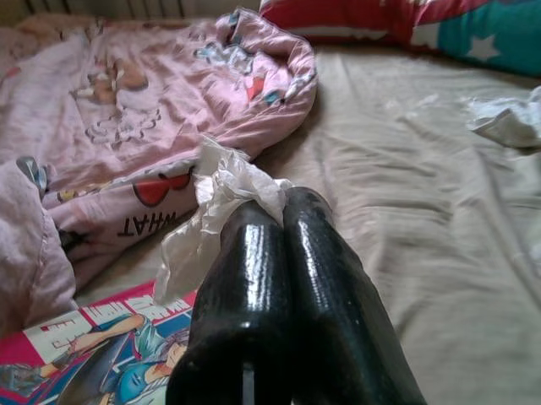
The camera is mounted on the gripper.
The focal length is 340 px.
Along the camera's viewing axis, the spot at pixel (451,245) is 15.5 inches out.
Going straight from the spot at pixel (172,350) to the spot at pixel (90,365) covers 2.7 inches.
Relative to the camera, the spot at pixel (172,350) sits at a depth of 11.6 inches.
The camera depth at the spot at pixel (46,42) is 40.3 inches.
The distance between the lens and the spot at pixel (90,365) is 11.2 inches.
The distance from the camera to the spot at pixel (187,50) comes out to 35.7 inches.
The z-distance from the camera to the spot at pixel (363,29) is 35.6 inches.
